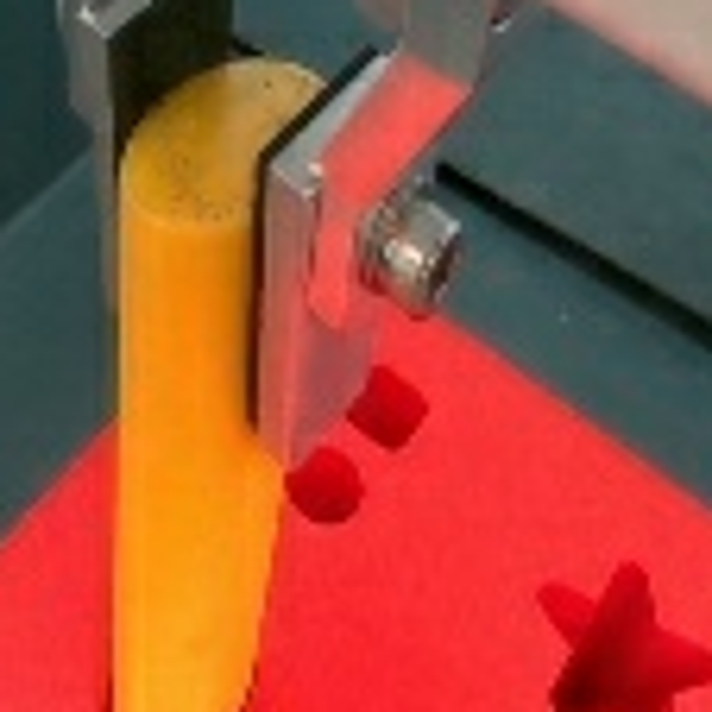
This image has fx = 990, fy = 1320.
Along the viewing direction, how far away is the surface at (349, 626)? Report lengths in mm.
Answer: Approx. 210 millimetres
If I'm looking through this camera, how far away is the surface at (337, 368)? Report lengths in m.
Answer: Approx. 0.136 metres
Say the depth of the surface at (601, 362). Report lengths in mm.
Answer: Approx. 339 millimetres
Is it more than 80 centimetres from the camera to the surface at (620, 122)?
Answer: Nope
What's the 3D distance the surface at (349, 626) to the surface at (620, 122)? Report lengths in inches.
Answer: Approx. 7.8 inches
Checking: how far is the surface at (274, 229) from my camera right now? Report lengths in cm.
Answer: Approx. 11.9 centimetres
